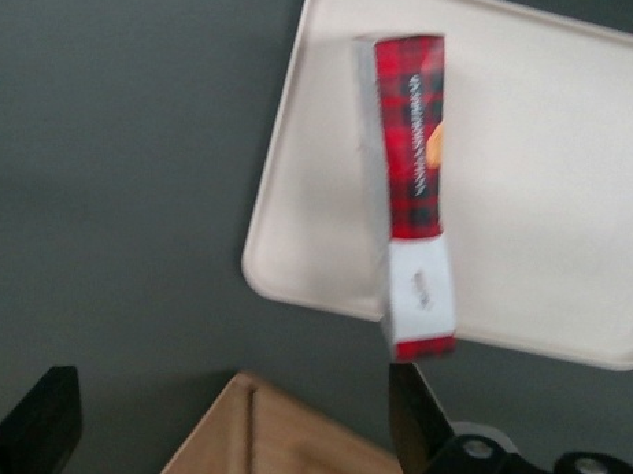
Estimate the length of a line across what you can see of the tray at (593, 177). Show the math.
Physical size ≈ 25.5 cm
Edge pixels: (459, 319), (534, 10)
Apparent size = √((534 − 459)² + (319 − 10)²) = 318 px
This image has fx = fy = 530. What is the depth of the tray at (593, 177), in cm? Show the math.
Depth = focal length × physical size ÷ apparent size = 530 × 25.5 ÷ 318 = 42.5 cm
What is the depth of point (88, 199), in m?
0.425
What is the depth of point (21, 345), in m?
0.461
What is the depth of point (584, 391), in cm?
48.2
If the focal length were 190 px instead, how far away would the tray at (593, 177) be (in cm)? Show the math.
Depth = focal length × physical size ÷ apparent size = 190 × 25.5 ÷ 318 = 15.2 cm
